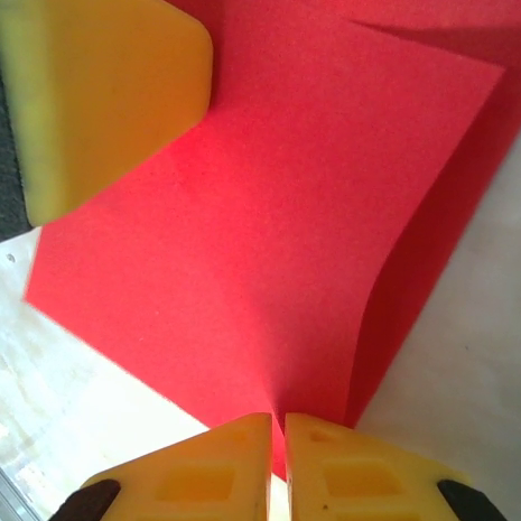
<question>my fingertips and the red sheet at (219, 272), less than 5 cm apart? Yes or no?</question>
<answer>Yes</answer>
